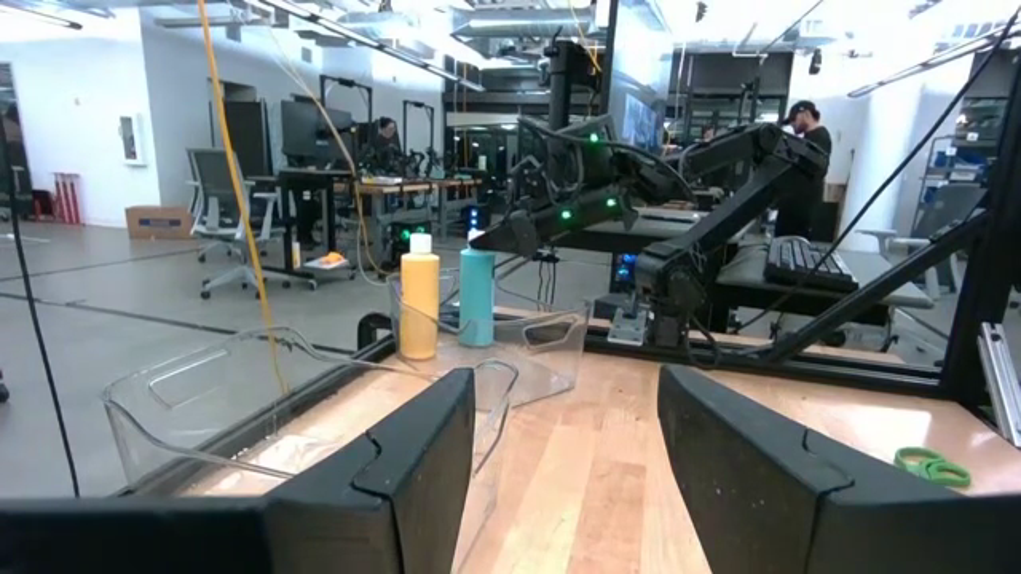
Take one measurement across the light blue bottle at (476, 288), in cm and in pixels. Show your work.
Physical span ≈ 14.0 cm
Opposite edges: (476, 249), (476, 346)
Span in pixels = 346 − 249 = 97 px
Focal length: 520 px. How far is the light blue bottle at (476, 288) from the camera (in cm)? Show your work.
Depth = focal length × physical span ÷ span in pixels = 520 × 14.0 ÷ 97 = 75.1 cm
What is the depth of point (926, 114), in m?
4.482
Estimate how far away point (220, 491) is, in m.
0.401
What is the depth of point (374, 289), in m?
4.115
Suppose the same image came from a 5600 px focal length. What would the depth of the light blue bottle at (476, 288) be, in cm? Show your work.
Depth = focal length × physical span ÷ span in pixels = 5600 × 14.0 ÷ 97 = 808.2 cm
